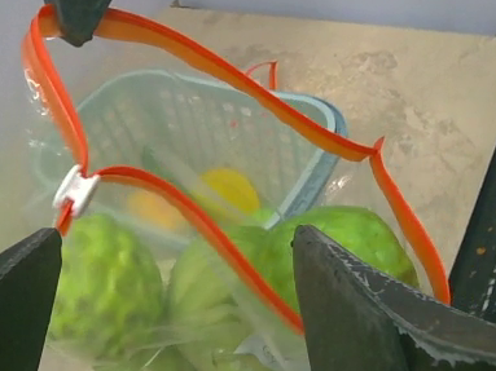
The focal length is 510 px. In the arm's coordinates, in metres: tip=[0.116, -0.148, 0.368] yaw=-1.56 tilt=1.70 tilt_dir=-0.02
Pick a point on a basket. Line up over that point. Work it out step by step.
Basket: pixel (206, 122)
Where the gripper would land: below the image
Offset right in the image ~ -0.036 m
Offset up in the image ~ 0.369 m
Image right, in the arm's axes = (cos(yaw), sin(yaw)) = (cos(-1.56), sin(-1.56)) = (0.011, -1.000)
Image up, in the arm's axes = (-sin(yaw), cos(yaw)) = (1.000, 0.011)
Move = offset right * image right + offset up * image up = -0.036 * (0.011, -1.000) + 0.369 * (1.000, 0.011) = (0.369, 0.040) m
Target = tip + move = (0.116, -0.148) + (0.369, 0.040) = (0.485, -0.108) m
Distance to move = sqrt(0.369**2 + 0.040**2) = 0.371 m
Lined up to begin with (within 0.02 m)? 0.371 >= 0.02, so no
